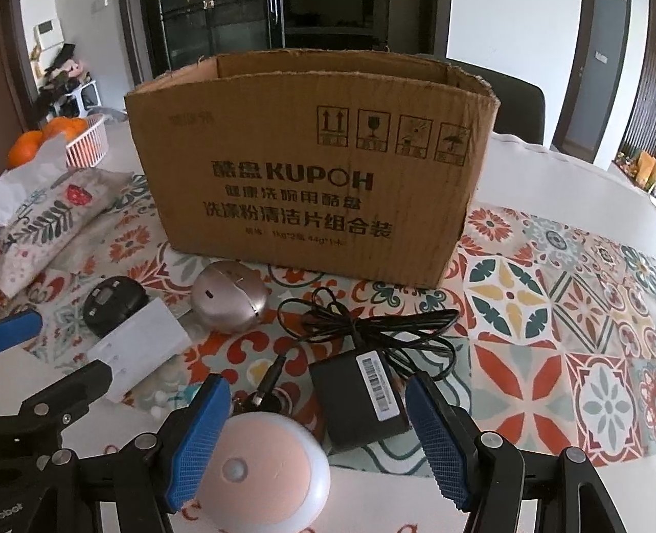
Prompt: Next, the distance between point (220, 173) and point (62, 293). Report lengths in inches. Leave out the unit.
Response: 8.7

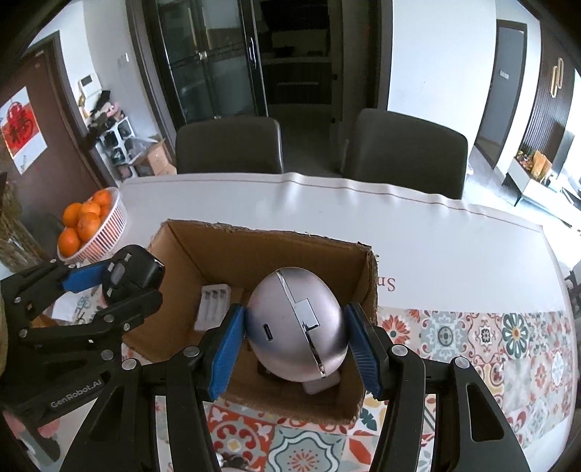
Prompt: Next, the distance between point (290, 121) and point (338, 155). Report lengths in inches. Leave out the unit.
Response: 48.8

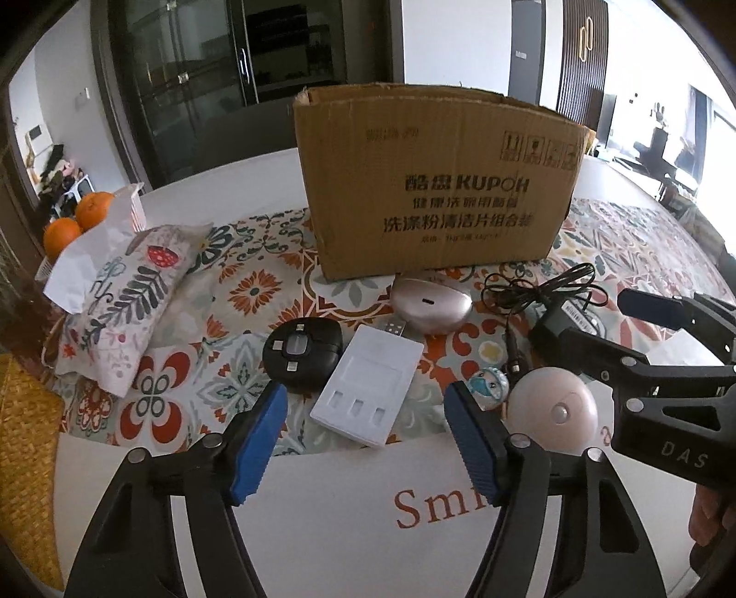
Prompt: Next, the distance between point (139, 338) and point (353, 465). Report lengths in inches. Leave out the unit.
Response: 8.1

